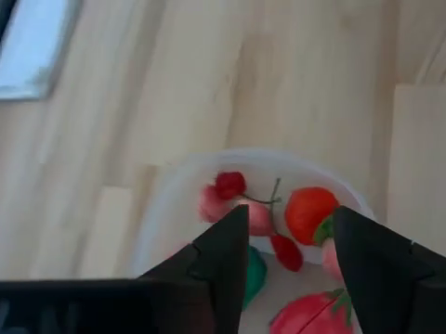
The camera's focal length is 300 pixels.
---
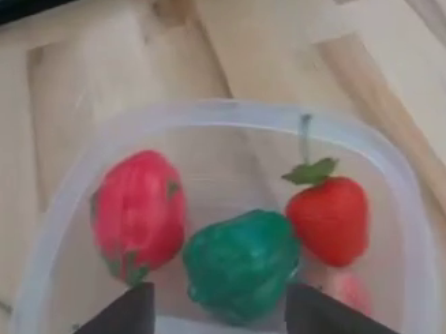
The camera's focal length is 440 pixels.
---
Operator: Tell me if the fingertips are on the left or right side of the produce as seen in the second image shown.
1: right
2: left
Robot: 1
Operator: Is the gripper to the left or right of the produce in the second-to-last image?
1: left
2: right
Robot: 1
